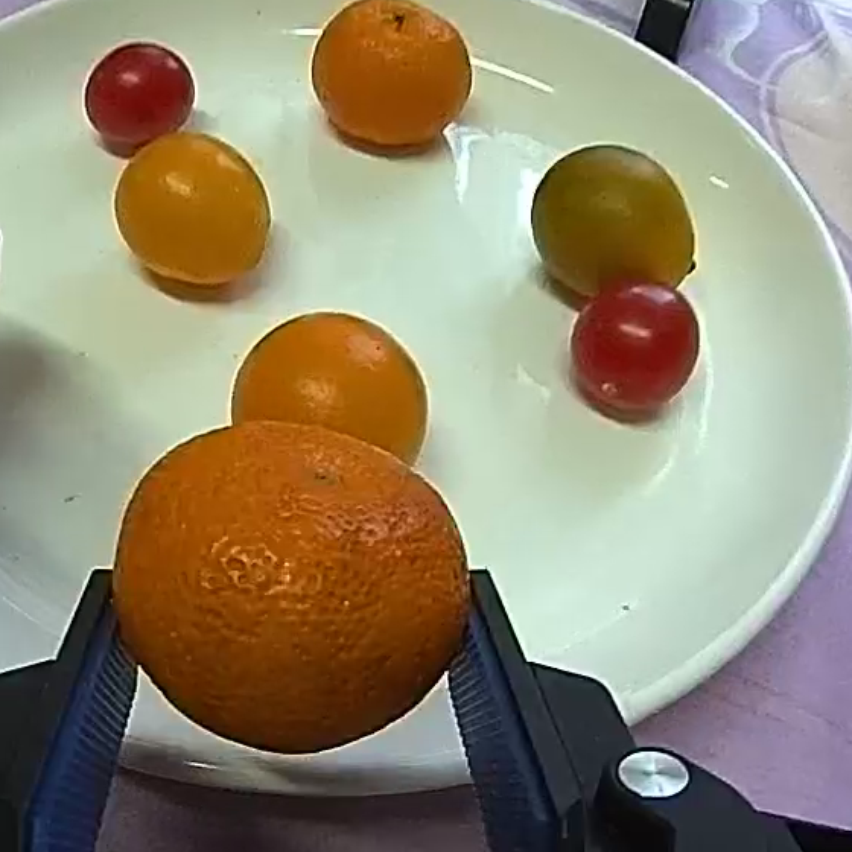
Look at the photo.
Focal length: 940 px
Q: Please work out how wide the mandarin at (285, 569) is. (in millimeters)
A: 43 millimeters.
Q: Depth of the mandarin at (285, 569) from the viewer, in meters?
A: 0.102 meters.
